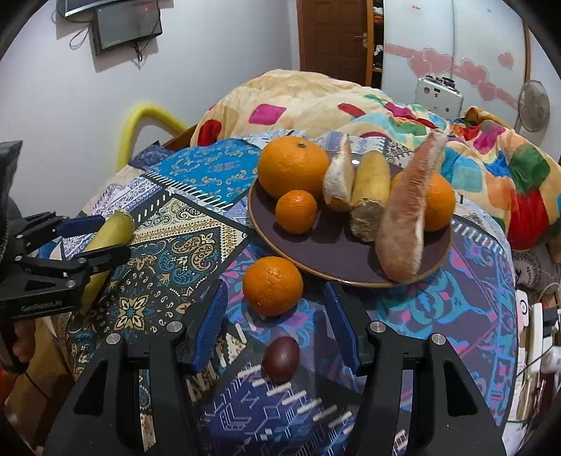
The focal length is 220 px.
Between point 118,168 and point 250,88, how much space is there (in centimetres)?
87.4

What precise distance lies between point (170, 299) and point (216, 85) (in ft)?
5.625

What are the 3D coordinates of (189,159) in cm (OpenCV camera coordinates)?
(-13.1, -11.3, 30.5)

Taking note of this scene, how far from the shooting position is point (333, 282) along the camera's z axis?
11.0 cm

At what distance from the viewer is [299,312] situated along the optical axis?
135 mm

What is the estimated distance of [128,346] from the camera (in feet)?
0.206

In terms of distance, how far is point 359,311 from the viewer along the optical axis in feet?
0.282

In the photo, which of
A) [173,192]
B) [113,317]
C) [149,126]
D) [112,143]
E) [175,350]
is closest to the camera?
[175,350]

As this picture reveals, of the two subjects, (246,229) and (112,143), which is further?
(112,143)

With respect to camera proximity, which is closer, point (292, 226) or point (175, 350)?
point (175, 350)

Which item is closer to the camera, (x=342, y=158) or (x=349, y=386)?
(x=349, y=386)

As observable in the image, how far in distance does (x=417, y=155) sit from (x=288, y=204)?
0.324ft

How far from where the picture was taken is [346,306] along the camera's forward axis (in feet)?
0.294

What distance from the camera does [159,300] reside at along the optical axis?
0.474 feet

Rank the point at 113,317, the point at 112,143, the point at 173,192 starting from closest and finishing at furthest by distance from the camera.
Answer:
the point at 113,317
the point at 173,192
the point at 112,143

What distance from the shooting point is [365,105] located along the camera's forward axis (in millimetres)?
561

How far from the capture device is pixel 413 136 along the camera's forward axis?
1.371 ft

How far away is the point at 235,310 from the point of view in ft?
0.455

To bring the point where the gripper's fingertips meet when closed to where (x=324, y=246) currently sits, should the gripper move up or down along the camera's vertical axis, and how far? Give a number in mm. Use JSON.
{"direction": "up", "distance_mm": 26}

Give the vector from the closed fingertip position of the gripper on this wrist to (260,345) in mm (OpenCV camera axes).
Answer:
(-10, 33, -9)

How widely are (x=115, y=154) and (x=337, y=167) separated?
4.106ft

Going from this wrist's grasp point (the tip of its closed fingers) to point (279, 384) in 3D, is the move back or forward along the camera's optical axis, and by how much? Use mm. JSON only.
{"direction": "back", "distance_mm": 27}

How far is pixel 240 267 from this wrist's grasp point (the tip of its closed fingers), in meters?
0.045

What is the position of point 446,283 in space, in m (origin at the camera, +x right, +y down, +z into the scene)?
(0.144, 0.042, 0.134)

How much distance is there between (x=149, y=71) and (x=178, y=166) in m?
1.153

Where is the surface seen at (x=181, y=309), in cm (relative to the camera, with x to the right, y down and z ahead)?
(-6.7, 5.5, 14.0)

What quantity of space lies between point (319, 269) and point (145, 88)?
53.94 inches
